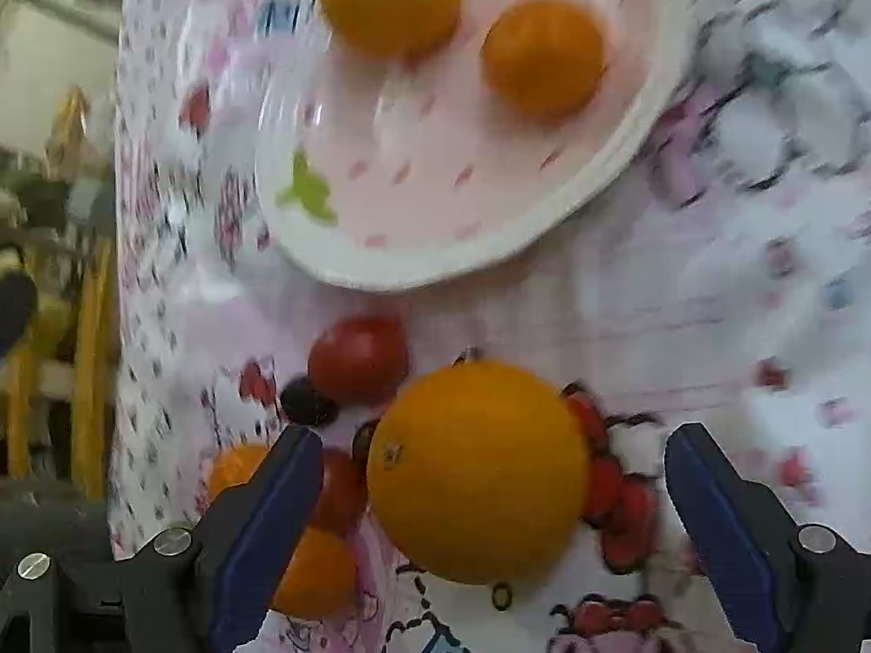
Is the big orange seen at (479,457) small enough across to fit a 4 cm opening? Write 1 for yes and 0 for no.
0

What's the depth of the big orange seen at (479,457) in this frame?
~12.8 cm.

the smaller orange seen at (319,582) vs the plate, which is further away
The plate.

